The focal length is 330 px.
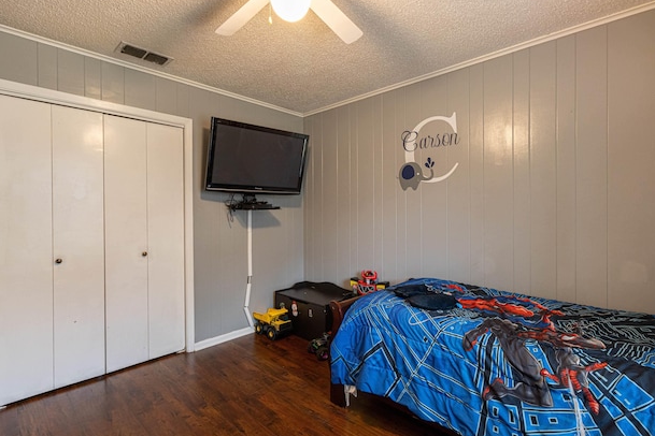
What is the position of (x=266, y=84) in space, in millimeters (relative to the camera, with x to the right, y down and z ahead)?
(-578, -1257, 3056)

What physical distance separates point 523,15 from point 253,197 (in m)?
2.65

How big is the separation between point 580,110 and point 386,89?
156 centimetres

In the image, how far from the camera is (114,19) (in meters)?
2.02

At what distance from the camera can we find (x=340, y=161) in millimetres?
3585

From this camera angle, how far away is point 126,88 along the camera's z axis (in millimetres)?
2621

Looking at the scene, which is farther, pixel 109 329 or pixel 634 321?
pixel 109 329

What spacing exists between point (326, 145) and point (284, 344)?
2.18 metres

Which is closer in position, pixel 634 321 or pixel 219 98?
pixel 634 321

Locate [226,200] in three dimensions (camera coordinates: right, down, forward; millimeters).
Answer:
(-1030, -179, 3303)

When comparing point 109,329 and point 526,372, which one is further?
point 109,329

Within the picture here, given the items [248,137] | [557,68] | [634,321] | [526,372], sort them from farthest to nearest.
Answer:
[248,137], [557,68], [634,321], [526,372]

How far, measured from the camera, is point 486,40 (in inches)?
89.8

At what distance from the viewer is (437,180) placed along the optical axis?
111 inches

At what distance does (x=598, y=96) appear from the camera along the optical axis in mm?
2087

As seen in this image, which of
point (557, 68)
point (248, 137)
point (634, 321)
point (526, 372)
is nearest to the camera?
point (526, 372)

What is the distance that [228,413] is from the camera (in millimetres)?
2088

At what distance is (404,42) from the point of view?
90.3 inches

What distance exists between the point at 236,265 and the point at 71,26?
2.28m

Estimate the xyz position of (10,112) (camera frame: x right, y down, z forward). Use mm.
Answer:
(-2114, -704, 2150)

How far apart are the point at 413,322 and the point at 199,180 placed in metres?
2.31

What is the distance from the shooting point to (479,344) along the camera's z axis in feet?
5.27

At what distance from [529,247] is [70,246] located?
337cm
